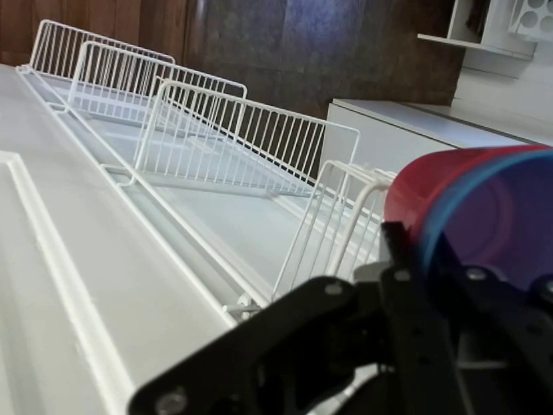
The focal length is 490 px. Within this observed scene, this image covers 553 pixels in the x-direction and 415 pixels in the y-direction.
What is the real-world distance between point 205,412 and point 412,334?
41 millimetres

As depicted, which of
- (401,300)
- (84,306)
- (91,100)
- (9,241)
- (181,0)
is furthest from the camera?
(181,0)

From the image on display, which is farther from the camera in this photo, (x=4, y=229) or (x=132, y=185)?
(x=132, y=185)

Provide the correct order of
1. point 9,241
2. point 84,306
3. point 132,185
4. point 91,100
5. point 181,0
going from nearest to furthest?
point 84,306
point 9,241
point 132,185
point 91,100
point 181,0

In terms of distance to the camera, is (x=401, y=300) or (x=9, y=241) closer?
(x=401, y=300)

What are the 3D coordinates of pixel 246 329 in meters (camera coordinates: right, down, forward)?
(-0.006, 0.026, 0.106)

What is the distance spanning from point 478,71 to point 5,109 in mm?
1723

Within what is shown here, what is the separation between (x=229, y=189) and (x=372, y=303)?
588 millimetres

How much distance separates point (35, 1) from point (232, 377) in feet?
4.219

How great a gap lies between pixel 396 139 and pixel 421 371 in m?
1.393

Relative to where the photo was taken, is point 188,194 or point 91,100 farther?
point 91,100

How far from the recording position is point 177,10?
1.303 meters

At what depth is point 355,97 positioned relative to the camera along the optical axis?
171.0cm

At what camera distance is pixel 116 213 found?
492mm

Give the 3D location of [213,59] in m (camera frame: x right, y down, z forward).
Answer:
(-0.175, -0.420, 1.400)

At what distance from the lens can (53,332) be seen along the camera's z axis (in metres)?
0.297

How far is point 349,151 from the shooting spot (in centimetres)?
158.7

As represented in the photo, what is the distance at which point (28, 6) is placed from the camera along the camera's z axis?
115.2 cm

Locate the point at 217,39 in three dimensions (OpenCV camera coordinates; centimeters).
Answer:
(-16.4, -47.2, 138.4)

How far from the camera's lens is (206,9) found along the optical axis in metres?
1.338

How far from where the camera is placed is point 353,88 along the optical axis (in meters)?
1.691

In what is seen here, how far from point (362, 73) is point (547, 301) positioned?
5.477 ft

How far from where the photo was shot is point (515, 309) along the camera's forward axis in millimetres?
100
